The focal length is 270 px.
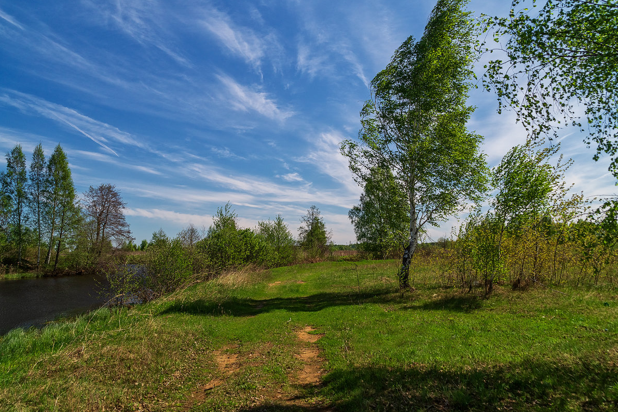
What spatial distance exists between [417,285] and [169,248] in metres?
16.3

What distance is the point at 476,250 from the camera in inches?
535

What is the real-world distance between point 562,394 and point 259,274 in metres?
26.0

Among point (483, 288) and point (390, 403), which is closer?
point (390, 403)

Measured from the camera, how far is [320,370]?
7594 millimetres

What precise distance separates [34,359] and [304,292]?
15.4 m

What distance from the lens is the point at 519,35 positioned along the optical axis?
21.9 feet

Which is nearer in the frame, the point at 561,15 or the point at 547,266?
the point at 561,15

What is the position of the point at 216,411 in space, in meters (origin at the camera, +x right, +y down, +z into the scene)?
(-1.95, 4.34, 5.77)

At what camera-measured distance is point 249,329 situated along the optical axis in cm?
1168

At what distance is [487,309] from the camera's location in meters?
11.4

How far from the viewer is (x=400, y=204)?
16679 millimetres

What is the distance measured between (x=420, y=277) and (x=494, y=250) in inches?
257

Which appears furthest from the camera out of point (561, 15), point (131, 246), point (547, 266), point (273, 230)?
point (131, 246)

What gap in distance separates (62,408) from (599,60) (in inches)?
512

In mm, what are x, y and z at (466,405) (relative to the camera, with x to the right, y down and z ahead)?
(2638, 3332, 4551)

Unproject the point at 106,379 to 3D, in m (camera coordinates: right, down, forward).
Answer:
(-4.94, 4.23, 6.67)

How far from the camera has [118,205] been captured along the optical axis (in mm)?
41168

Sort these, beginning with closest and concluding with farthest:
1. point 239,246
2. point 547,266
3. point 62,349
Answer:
point 62,349 → point 547,266 → point 239,246

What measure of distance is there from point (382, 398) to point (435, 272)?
1486cm

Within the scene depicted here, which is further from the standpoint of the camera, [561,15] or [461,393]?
[561,15]

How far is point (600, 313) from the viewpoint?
9125 millimetres

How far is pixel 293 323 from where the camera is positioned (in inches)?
489
